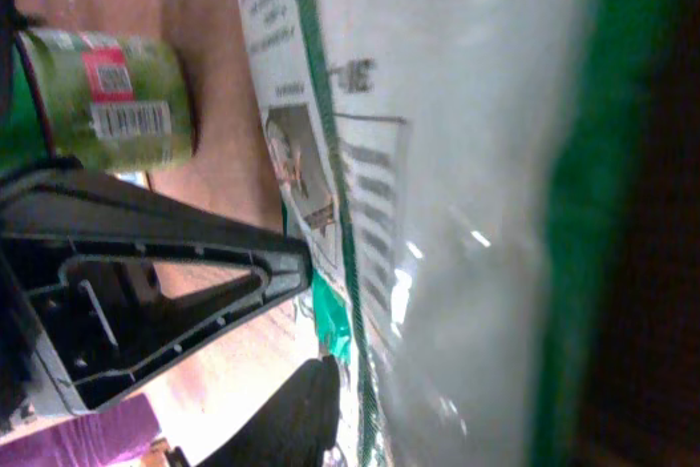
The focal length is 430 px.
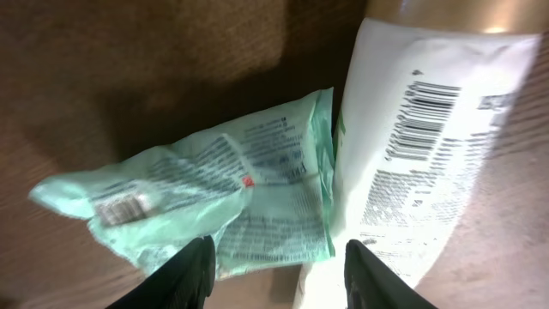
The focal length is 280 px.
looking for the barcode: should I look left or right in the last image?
right
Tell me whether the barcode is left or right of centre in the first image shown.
left
